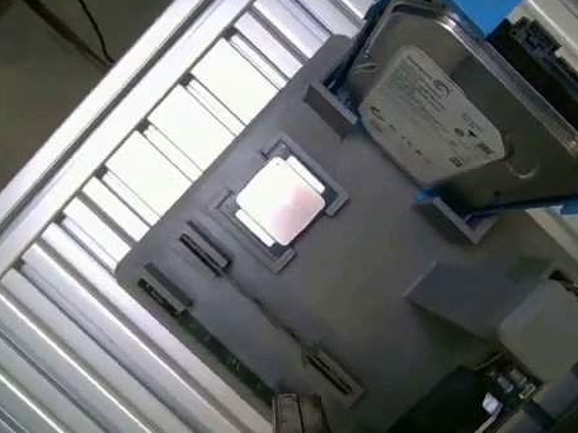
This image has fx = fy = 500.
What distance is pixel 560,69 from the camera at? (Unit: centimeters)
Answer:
16.8
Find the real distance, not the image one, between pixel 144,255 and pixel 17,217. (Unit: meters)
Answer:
0.089
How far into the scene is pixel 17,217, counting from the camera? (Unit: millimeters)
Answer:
314
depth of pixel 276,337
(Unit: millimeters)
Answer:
309
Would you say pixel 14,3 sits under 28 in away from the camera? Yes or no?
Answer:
No.
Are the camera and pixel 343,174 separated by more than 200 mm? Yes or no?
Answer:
Yes.
